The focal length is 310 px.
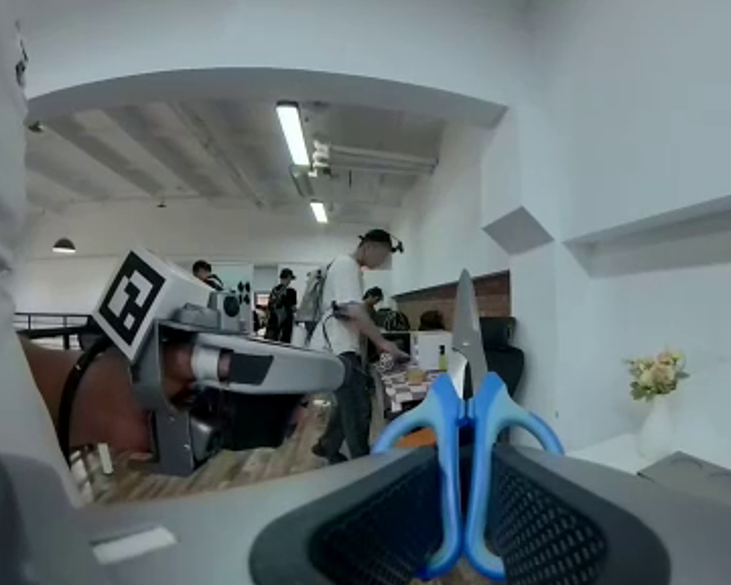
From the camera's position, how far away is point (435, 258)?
10.755 ft

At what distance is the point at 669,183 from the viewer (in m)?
0.554

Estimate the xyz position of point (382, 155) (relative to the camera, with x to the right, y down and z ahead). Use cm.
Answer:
(12.9, -147.2, 319.5)

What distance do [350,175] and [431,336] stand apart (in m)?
2.758

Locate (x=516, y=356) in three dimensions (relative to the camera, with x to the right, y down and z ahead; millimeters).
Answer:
(688, 306, 1278)

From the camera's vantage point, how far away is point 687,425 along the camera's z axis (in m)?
0.564

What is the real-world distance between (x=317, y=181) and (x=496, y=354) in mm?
3594

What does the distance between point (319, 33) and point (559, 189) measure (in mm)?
1292

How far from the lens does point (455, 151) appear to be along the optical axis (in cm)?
271.7

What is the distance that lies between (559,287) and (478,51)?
1.232 meters

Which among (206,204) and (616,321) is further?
(206,204)

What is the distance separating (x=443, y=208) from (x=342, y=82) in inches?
79.02

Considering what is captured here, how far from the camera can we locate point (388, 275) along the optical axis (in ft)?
20.739

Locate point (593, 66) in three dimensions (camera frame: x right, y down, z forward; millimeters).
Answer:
(828, -942, 818)

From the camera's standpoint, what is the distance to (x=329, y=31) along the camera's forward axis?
1.196 metres

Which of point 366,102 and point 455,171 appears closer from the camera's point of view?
point 366,102

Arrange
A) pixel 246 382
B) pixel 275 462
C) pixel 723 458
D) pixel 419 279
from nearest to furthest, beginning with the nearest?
pixel 246 382
pixel 723 458
pixel 275 462
pixel 419 279

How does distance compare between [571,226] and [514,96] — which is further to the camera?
[514,96]

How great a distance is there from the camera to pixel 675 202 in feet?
1.763

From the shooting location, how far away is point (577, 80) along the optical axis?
0.923 m

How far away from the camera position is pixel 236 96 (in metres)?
1.424

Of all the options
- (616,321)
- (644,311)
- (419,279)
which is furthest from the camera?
(419,279)

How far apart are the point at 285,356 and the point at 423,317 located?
3.745 meters
